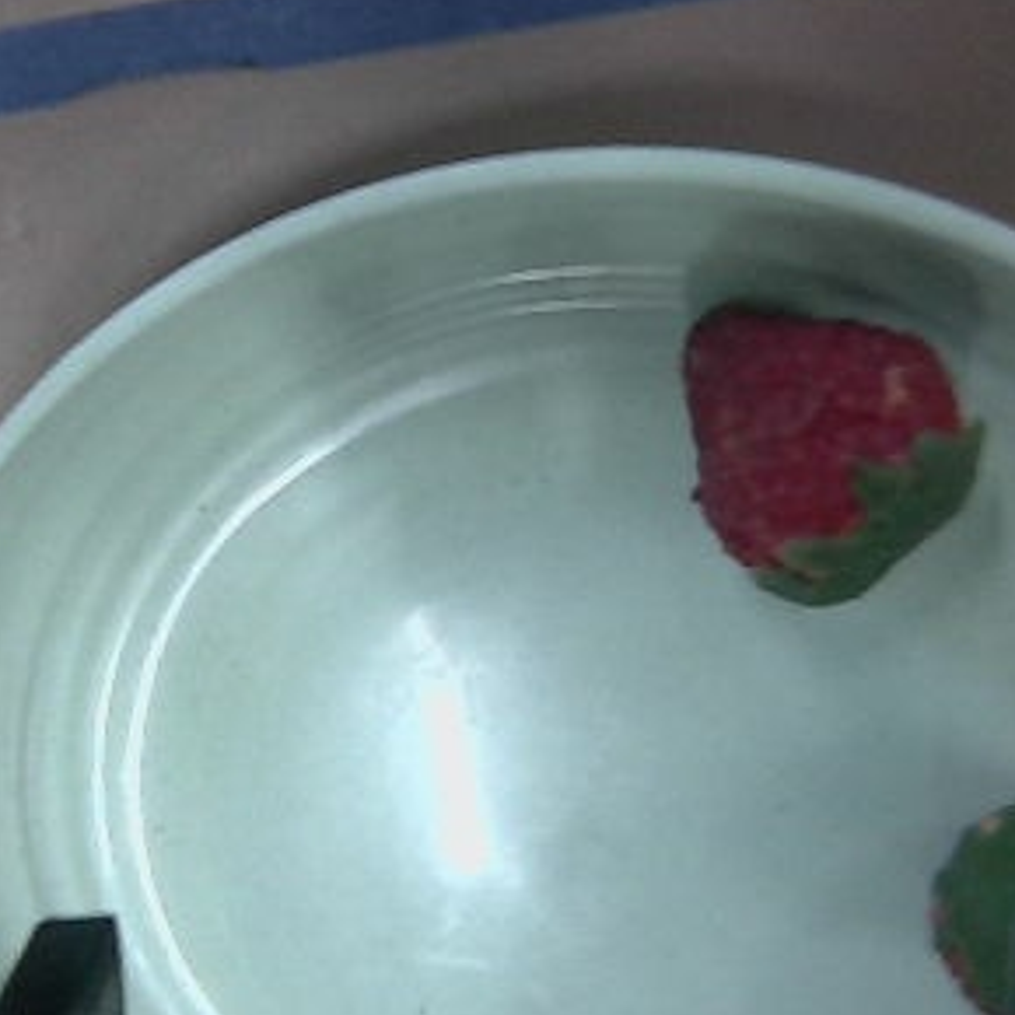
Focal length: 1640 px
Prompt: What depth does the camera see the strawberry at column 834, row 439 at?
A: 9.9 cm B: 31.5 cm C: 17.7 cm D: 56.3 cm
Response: C

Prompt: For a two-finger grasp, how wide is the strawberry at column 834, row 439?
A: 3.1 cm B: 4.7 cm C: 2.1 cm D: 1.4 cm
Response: A

